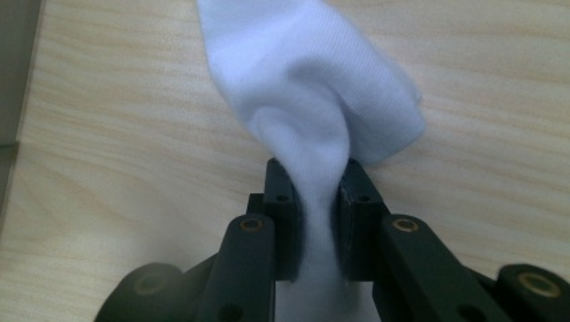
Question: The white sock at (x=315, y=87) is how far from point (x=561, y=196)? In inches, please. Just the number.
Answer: 4.0

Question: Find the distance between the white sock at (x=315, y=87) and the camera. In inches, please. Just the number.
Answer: 3.2

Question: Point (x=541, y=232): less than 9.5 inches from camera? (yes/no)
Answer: yes

